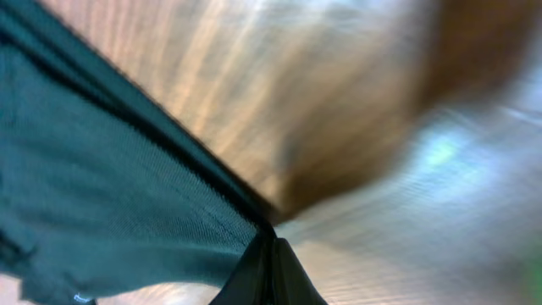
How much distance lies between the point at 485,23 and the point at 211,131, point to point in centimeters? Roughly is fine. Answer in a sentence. They're about 7 cm apart.
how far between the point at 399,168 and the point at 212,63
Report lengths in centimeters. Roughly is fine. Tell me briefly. Around 5 cm, point to point.
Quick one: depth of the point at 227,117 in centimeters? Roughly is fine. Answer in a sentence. The camera is 8 cm from the point at 227,117.
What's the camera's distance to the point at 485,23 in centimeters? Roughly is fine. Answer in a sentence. I'd estimate 4 cm.
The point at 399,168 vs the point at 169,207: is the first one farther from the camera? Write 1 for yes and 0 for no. 0
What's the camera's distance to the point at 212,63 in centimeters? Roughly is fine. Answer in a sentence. The point at 212,63 sits about 7 cm away.
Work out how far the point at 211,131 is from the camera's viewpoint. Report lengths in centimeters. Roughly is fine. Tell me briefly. About 9 cm.
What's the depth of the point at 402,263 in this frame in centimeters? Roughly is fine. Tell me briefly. Estimated at 9 cm.
